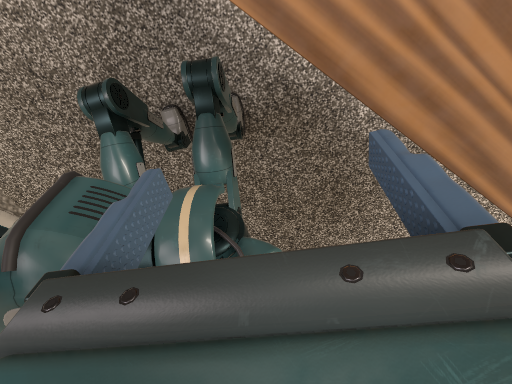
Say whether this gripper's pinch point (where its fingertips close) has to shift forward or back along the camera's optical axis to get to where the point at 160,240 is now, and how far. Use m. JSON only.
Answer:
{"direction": "forward", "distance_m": 0.172}

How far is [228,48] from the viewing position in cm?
106.3

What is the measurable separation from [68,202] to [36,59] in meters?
1.086

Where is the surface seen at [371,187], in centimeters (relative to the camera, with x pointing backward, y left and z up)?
(-138.9, -57.5, 2.2)

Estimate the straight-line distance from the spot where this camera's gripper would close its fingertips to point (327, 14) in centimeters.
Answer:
28.4

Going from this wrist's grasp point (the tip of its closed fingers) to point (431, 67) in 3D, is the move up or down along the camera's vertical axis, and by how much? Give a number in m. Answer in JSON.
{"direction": "up", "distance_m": 0.149}

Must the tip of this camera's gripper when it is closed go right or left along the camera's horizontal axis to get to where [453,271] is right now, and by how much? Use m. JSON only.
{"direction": "right", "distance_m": 0.034}

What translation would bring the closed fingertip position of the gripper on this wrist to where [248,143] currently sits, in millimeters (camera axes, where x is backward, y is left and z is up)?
(-1129, 38, 209)

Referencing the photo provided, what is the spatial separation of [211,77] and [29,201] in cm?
143.5

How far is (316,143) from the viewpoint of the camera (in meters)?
1.268

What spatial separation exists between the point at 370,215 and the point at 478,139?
1126mm

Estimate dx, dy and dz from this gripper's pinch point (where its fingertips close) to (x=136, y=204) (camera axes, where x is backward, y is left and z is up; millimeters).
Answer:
(25, 58, -19)

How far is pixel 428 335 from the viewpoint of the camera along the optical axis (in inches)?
1.77

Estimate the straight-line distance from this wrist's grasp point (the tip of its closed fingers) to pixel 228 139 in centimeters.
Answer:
61.8

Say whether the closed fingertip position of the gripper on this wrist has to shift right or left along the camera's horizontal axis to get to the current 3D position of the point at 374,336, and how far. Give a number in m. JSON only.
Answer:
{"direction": "right", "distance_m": 0.016}

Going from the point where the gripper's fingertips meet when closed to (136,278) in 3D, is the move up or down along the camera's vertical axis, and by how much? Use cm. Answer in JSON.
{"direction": "down", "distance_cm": 3.5}

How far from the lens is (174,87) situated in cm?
115.3

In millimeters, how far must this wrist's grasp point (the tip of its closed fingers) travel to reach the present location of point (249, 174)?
1225

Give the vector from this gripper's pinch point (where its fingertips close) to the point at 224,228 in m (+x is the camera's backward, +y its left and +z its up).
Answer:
(-0.205, 0.044, -0.061)

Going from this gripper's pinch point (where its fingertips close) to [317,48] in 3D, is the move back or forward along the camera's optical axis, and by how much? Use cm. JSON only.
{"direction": "forward", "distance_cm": 20.5}
